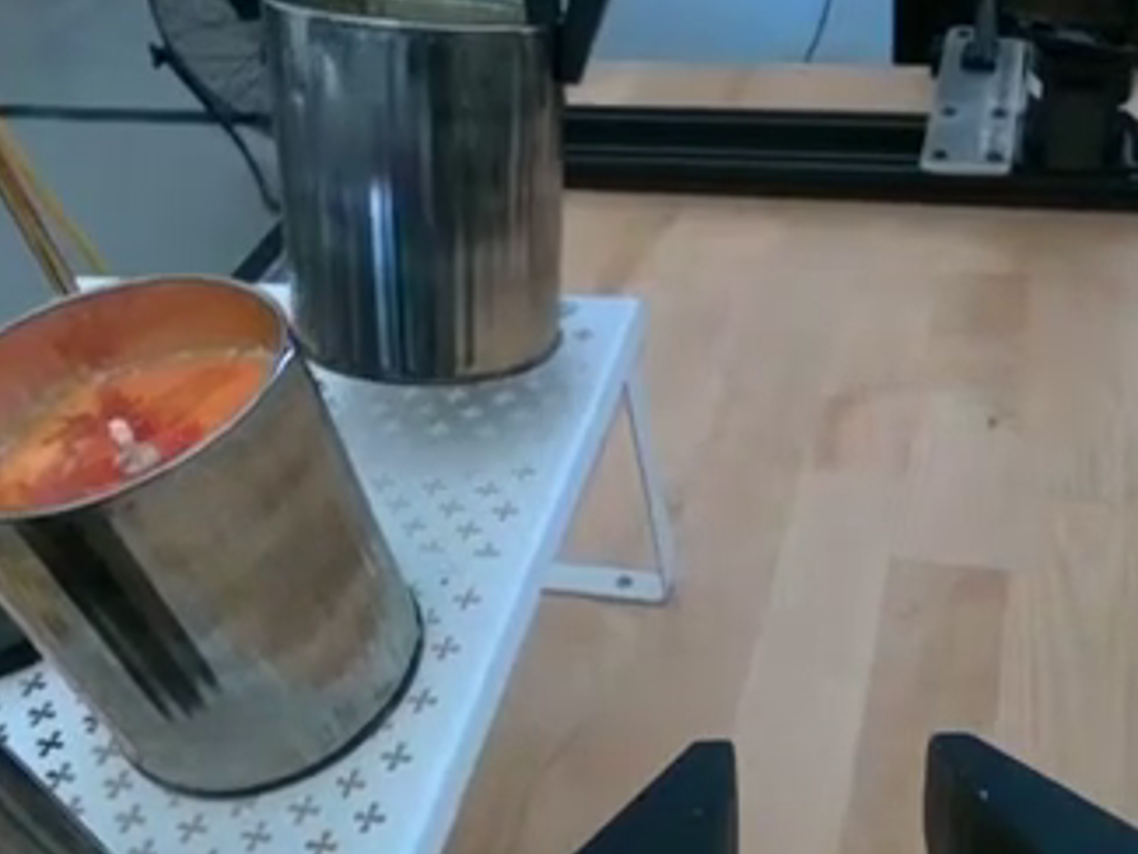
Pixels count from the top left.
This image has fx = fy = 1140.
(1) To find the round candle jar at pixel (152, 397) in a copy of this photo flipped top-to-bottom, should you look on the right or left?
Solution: left
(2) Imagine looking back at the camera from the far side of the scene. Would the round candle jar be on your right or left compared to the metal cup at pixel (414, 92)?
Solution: right
